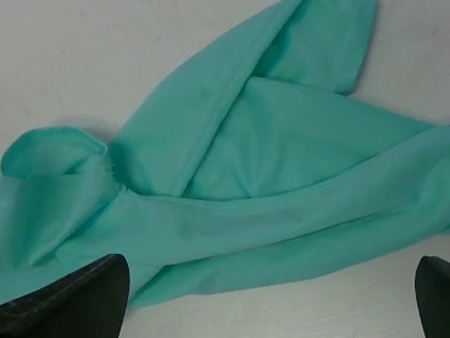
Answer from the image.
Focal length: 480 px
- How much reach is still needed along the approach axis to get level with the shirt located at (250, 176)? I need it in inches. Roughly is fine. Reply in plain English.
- Depth-wise, along the approach, the shirt located at (250, 176) lies in front of the fingers by 8in.
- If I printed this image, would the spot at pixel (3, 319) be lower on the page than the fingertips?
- Yes.
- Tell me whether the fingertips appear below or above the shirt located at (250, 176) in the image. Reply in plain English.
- In the image, the fingertips are below the shirt located at (250, 176).
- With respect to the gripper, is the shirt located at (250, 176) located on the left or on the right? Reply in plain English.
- The side of the gripper that the shirt located at (250, 176) is on is the left.
